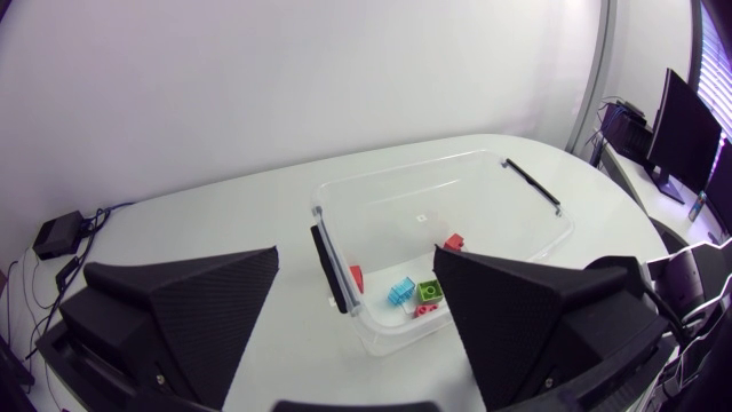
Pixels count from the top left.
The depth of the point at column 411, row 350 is 294 mm.
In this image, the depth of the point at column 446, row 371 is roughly 264 mm.
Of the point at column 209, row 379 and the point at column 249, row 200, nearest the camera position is the point at column 209, row 379.
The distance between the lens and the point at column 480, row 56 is 628 mm.
